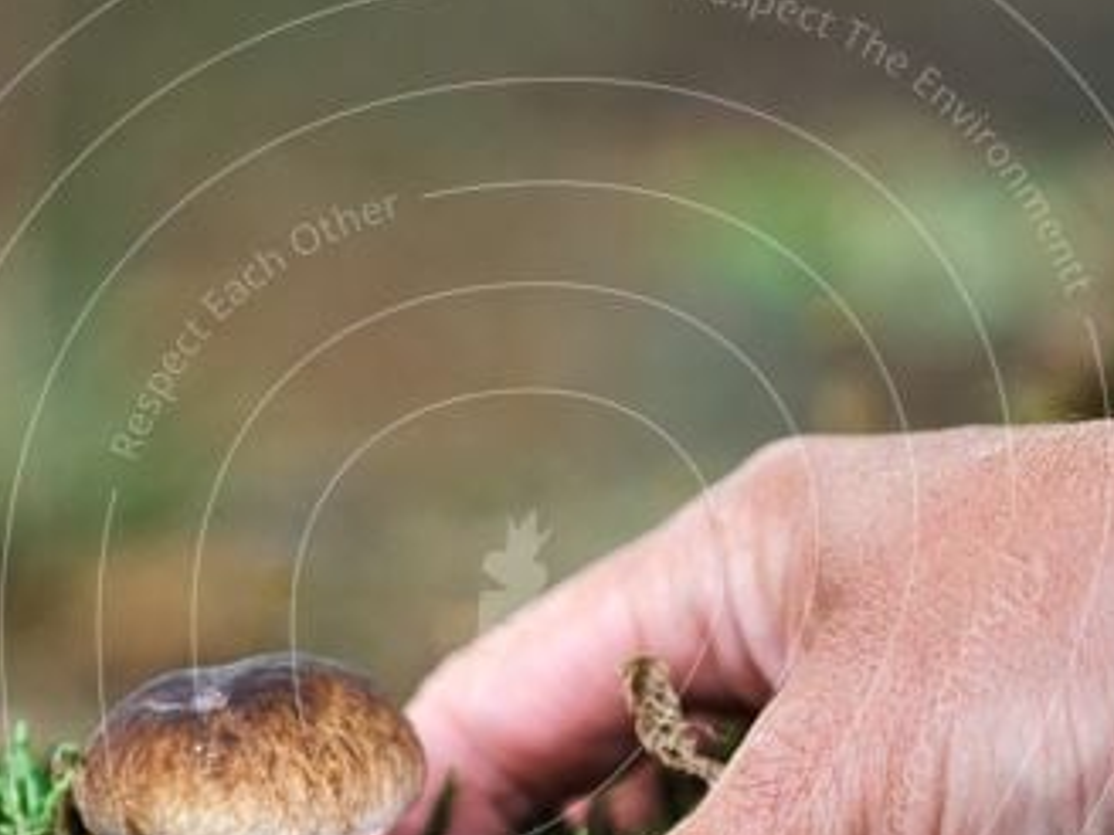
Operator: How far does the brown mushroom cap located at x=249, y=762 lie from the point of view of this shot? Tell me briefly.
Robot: The brown mushroom cap located at x=249, y=762 sits 23.0 in from the camera.
